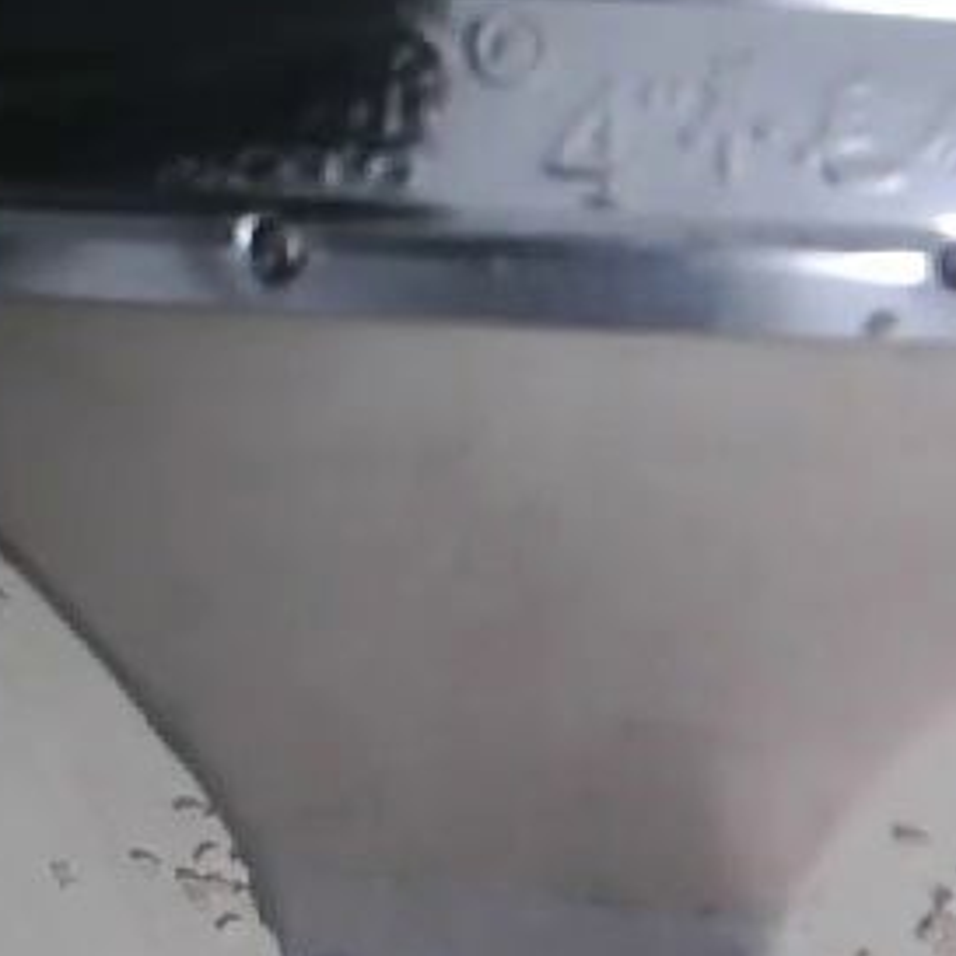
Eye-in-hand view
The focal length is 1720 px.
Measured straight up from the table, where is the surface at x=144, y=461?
about 13.3 centimetres
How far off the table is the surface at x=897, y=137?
about 12.2 centimetres
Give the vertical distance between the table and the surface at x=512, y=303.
about 12.8 centimetres
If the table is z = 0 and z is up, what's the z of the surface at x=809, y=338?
about 12.2 centimetres
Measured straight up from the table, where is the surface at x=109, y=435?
about 13.4 centimetres
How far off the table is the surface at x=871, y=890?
about 0.0 centimetres
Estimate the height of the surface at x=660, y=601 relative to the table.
about 12.3 centimetres
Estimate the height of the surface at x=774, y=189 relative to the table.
about 12.4 centimetres
